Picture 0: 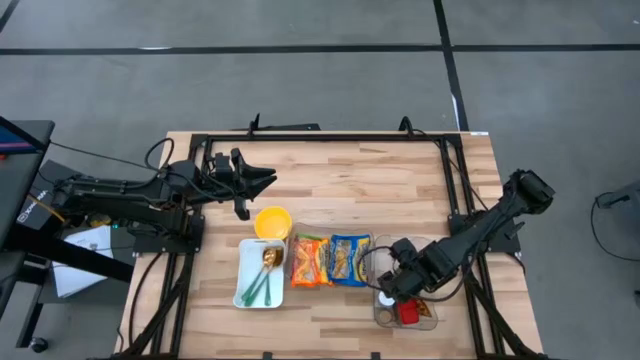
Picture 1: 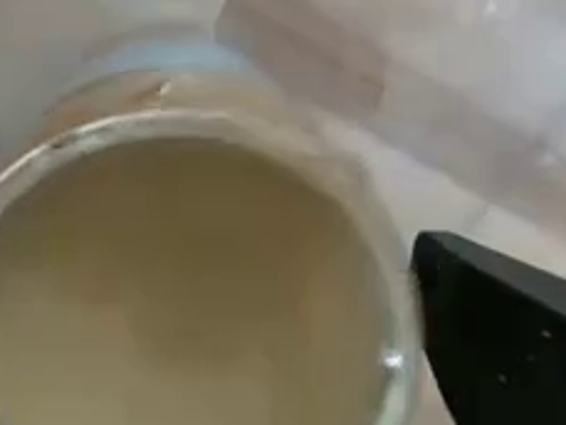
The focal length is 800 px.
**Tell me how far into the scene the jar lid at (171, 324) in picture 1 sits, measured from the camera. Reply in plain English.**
Its depth is about 4.1 in.

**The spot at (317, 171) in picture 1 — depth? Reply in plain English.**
Depth: 3.9 in.

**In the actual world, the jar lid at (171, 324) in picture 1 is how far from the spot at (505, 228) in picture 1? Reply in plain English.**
Estimated: 5.5 in.

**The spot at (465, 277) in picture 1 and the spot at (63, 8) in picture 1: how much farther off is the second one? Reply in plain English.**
Approximately 3.5 in.

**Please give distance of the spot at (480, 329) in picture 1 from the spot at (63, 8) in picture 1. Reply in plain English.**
Roughly 5.2 in.

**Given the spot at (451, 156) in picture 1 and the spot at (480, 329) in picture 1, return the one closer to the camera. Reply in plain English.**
It looks like the spot at (480, 329) in picture 1 is nearer.

